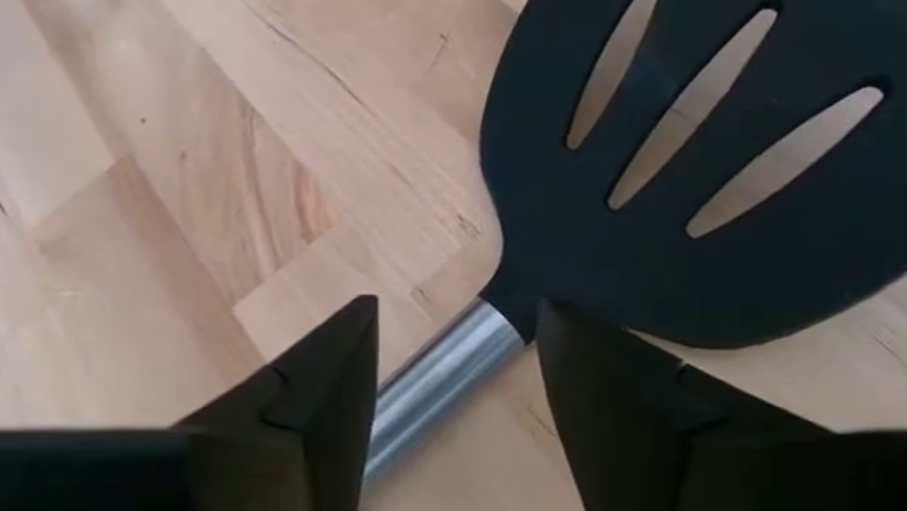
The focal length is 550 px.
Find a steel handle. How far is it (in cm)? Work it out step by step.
Position in the image: (450, 367)
Opposite edges: (405, 368), (446, 414)
Size in pixels = sqrt((446 - 405)^2 + (414 - 368)^2) = 62 px
Actual size: about 1.6 cm
Distance = focal length * actual size / size in pixels = 550 * 1.6 / 62 = 14.2 cm
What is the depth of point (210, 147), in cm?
20.0
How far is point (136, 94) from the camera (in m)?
0.217
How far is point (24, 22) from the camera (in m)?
0.246
